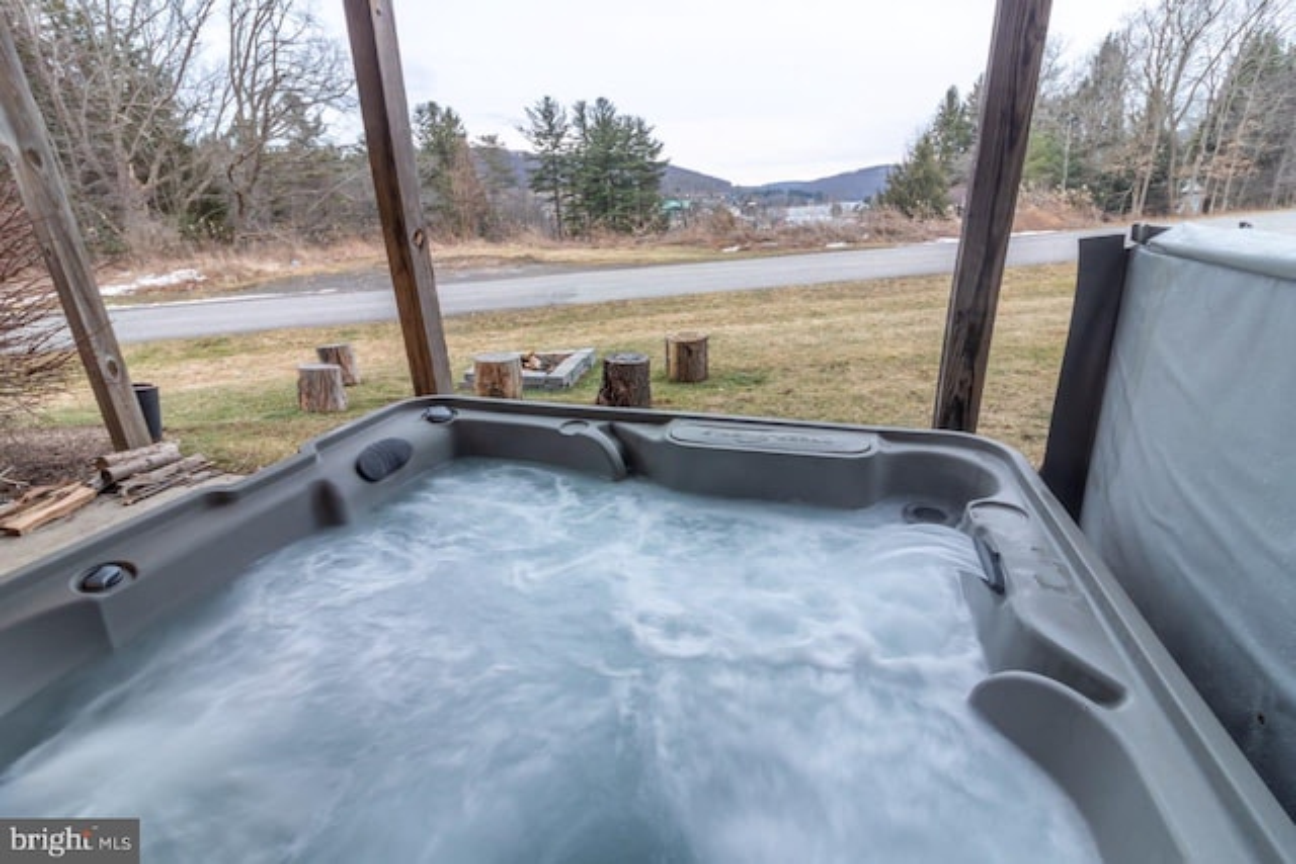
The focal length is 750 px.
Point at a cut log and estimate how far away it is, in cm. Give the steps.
Pixel: (165, 478)
Opposite edges: (118, 494), (209, 464)
Apparent span = sqrt((209 - 118)**2 + (494 - 464)**2) = 96 px
True span ~ 36.0 cm
Distance from the camera = focal length * true span / apparent span = 750 * 36.0 / 96 = 281.2 cm
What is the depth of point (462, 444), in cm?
243.2
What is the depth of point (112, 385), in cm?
280.8
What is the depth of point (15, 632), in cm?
155.9
